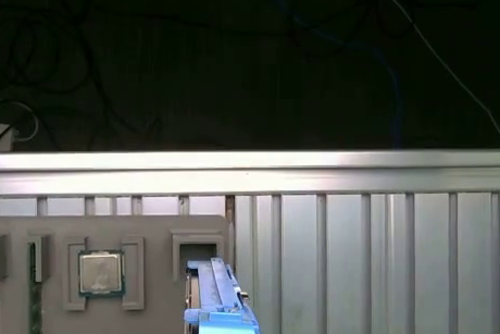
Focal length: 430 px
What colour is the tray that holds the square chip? The tray is grey.
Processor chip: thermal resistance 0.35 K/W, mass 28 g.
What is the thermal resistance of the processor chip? 0.35 K/W
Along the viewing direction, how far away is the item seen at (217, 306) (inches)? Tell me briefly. Around 7 inches.
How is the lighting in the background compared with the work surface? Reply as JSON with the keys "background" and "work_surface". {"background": "dark", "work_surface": "brighter"}
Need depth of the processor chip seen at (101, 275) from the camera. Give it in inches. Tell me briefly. 14 inches.
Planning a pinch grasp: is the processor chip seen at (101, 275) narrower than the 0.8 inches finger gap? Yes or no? No
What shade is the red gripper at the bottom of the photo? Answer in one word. Blue
